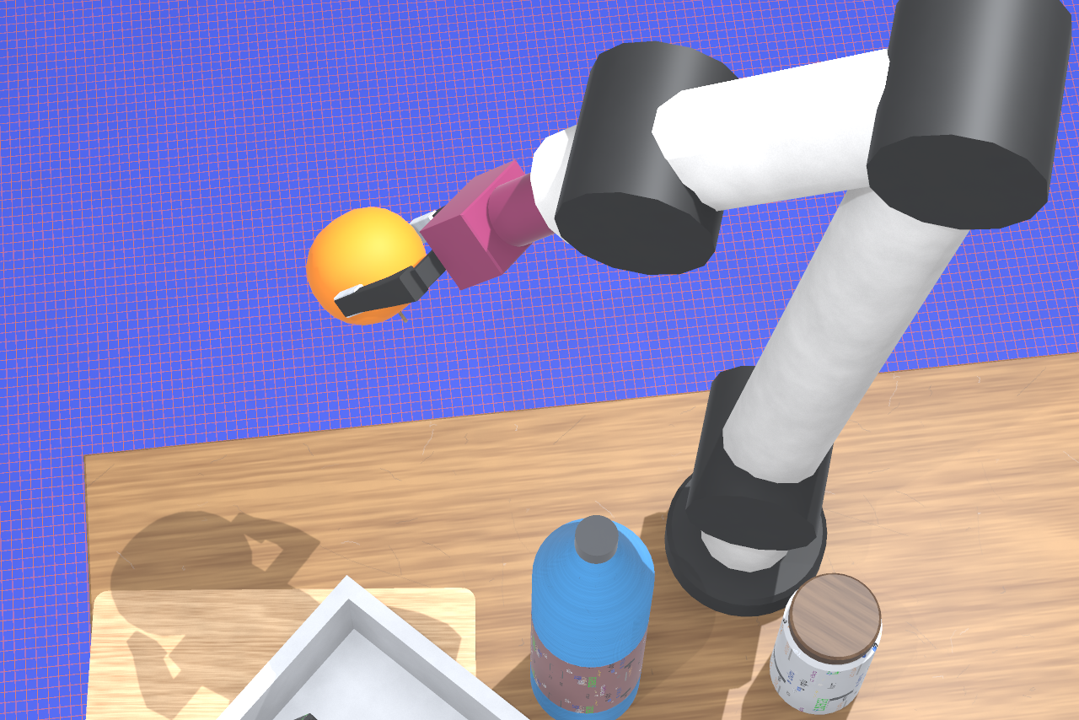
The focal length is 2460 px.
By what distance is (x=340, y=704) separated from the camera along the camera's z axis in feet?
6.41

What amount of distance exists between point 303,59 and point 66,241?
0.37m

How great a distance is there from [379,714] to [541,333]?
943mm

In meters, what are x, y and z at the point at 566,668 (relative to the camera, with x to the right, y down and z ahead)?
(0.020, 0.229, 1.825)

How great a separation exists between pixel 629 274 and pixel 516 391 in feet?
0.66

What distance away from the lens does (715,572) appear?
1.97 metres

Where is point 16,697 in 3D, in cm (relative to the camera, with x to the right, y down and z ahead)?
(-56.2, 36.3, 264.0)

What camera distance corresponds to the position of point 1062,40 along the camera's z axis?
4.423ft

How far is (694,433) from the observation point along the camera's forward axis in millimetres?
2061

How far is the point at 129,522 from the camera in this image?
79.63 inches

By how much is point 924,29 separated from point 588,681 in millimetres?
679

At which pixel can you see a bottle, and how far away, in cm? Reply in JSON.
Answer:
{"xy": [589, 619], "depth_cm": 173.3}

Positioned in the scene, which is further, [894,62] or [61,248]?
[61,248]

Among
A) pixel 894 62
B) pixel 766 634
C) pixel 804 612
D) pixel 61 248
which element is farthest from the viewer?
pixel 61 248

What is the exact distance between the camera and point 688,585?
198.3 cm

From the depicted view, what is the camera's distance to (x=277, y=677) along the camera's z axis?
1.89m

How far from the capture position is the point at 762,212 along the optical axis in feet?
9.52

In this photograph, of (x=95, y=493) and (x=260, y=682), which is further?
(x=95, y=493)
